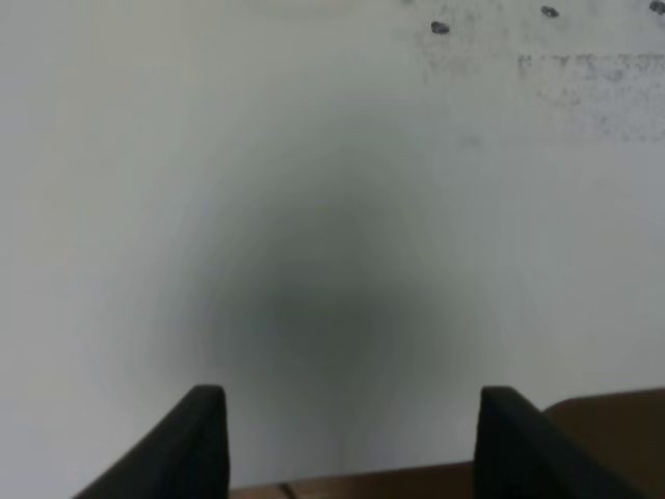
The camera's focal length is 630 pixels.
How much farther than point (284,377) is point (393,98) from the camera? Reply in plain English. With point (284,377) set to zero depth, point (393,98) sits at 5.2 centimetres.
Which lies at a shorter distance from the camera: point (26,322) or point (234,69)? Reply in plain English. Comparing how far point (26,322) and point (234,69) are from the camera, the nearer is point (26,322).
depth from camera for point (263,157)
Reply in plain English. The distance between the camera and point (263,157) comes out to 35.5 centimetres.
